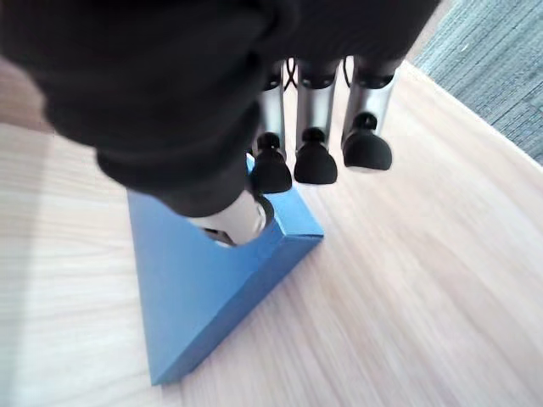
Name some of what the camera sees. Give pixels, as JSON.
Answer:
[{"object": "blue folder", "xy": [213, 281]}]

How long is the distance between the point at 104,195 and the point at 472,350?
0.46m

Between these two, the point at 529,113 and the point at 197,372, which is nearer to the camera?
the point at 197,372

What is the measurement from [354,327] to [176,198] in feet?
0.44

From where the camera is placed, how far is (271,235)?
16.0 centimetres

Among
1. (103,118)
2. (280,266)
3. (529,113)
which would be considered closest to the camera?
(103,118)

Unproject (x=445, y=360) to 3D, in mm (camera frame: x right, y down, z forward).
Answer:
(91, 70, 130)

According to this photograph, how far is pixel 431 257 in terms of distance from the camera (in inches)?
5.80

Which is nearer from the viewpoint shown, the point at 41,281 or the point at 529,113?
the point at 41,281

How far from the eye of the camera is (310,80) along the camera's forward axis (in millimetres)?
122

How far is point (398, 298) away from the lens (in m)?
0.15

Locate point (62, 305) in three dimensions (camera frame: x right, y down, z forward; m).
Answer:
(-0.214, 0.097, 0.292)

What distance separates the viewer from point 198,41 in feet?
0.15

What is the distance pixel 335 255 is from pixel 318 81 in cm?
10.8

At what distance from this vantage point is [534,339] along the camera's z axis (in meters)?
0.11

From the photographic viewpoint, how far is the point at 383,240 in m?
0.17

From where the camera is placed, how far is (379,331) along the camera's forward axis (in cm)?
15.1

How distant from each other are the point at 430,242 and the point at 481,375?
0.214 ft
